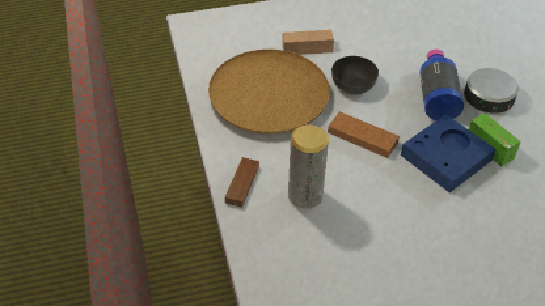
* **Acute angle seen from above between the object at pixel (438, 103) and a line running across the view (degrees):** 87
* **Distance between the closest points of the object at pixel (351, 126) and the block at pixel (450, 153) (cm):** 1.4
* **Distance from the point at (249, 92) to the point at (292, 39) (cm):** 13.8
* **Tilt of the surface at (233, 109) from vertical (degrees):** 90
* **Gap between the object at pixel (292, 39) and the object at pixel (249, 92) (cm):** 1.0
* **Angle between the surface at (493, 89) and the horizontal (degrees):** 0
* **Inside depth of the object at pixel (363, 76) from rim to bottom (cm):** 3.3
